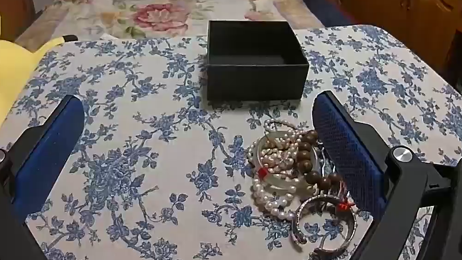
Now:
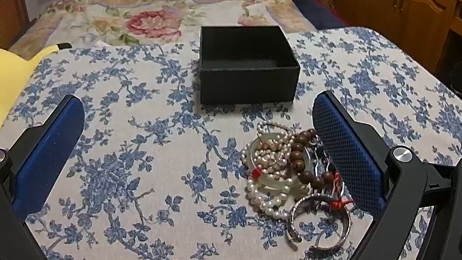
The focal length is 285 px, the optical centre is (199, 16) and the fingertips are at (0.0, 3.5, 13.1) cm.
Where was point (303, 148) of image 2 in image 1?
[310, 147]
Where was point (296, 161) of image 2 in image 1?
[303, 161]
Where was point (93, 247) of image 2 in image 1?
[95, 244]
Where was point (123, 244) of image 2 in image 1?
[125, 243]
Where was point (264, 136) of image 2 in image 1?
[271, 134]
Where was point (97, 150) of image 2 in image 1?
[101, 146]
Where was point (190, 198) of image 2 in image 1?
[195, 197]
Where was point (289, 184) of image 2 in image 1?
[295, 184]
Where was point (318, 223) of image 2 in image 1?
[323, 224]
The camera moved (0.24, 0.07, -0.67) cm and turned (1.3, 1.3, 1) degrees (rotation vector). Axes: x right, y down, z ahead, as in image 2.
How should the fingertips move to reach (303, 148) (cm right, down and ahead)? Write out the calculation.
Match in image 1: (310, 147)
Lens distortion: too large to triangulate
Depth ≈ 25.7 cm
Right of the camera ≈ 10.7 cm
Down from the camera ≈ 13.7 cm
From the fingertips = (right, down, depth) - fingertips = (10.7, 13.7, 25.7) - (0.0, 3.5, 13.1) = (10.7, 10.2, 12.6) cm
If I closed now, would that point be between the fingertips? no
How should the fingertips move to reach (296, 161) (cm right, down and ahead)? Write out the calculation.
Match in image 1: (303, 161)
Lens distortion: too large to triangulate
Depth ≈ 23.5 cm
Right of the camera ≈ 9.3 cm
Down from the camera ≈ 13.9 cm
From the fingertips = (right, down, depth) - fingertips = (9.3, 13.9, 23.5) - (0.0, 3.5, 13.1) = (9.3, 10.4, 10.4) cm
If I closed now, would that point be between the fingertips? no
